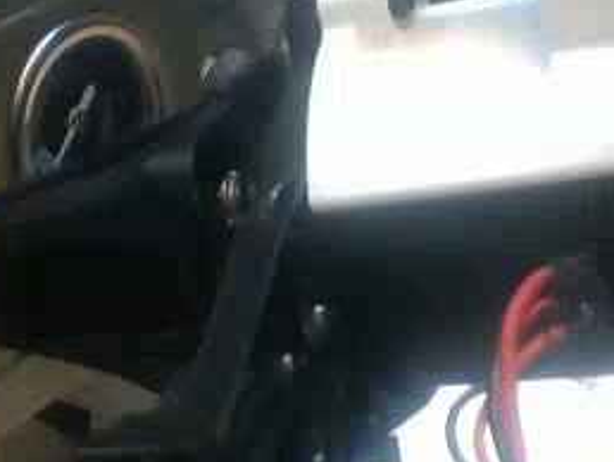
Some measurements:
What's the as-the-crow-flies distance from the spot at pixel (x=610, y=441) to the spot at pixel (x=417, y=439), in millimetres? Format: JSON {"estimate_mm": 87}
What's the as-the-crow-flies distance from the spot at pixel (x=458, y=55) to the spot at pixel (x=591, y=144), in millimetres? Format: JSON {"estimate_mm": 27}
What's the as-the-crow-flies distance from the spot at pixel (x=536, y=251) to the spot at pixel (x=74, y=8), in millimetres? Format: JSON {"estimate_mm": 123}
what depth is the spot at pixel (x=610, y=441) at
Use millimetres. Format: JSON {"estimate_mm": 654}
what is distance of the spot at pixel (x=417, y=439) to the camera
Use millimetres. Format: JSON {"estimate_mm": 668}
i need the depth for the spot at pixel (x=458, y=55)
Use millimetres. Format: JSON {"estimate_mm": 228}
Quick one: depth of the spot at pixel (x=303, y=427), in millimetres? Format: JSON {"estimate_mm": 214}
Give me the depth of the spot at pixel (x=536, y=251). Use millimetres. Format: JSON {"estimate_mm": 223}
